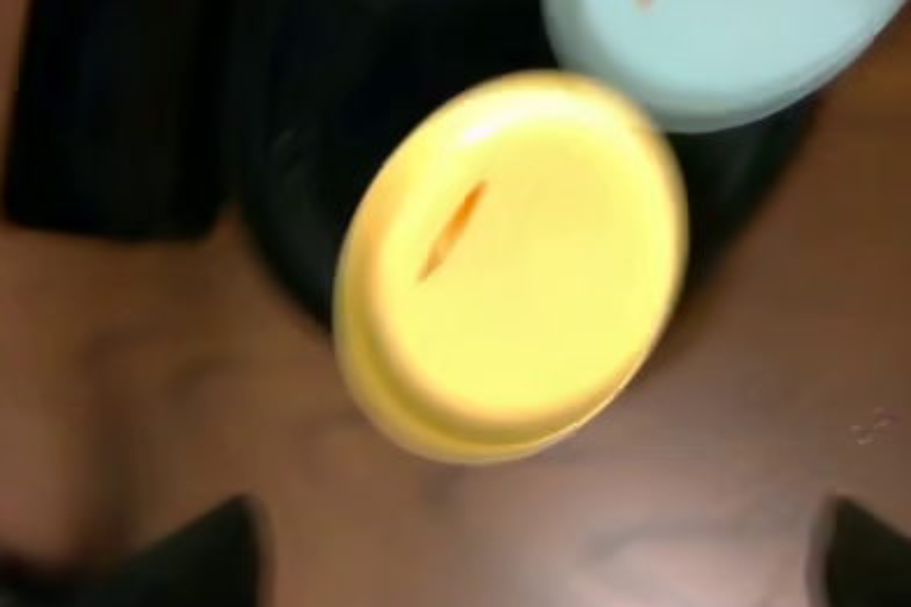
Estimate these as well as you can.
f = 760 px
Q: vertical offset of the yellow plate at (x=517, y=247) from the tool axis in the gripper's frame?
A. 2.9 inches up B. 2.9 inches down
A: B
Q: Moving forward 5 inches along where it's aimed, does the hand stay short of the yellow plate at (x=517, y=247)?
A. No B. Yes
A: B
